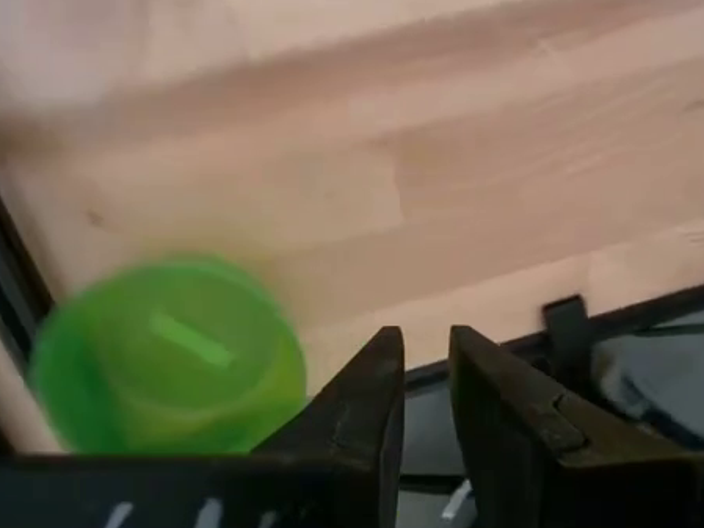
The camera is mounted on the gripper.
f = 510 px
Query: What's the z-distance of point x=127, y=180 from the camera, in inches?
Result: 9.6 inches
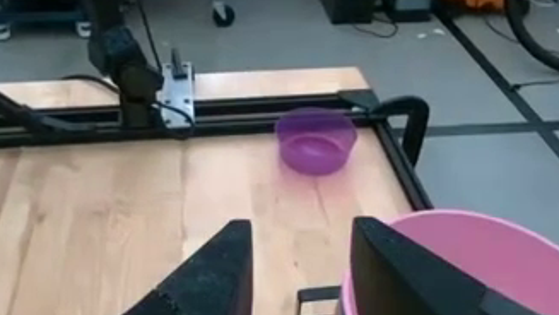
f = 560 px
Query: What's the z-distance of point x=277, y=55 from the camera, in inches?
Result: 110.7 inches
